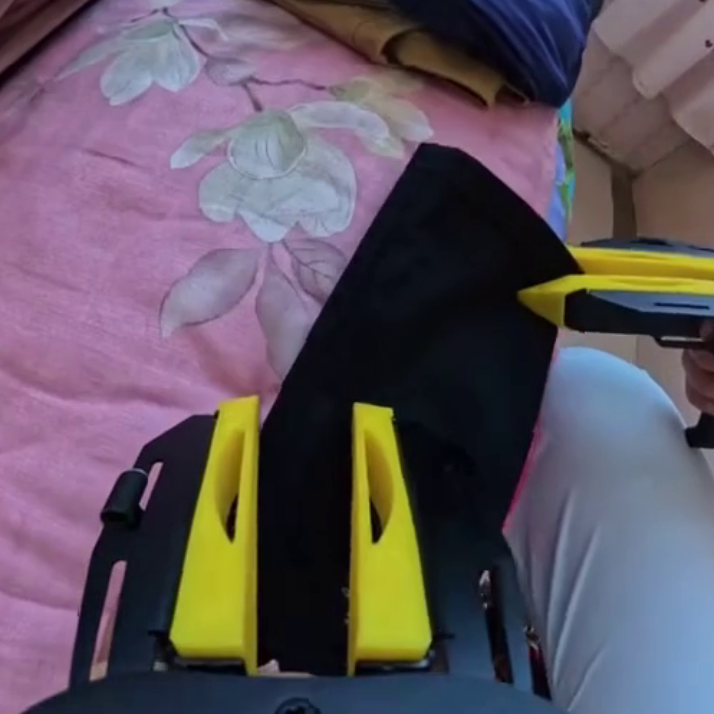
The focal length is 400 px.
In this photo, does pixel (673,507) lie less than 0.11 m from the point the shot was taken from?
No.
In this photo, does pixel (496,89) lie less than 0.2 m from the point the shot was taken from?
No.
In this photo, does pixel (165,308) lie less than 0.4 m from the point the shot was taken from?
Yes.
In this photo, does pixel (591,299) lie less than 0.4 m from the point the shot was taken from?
Yes.
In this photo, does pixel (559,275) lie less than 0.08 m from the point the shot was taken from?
No.
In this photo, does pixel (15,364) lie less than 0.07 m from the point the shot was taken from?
No.
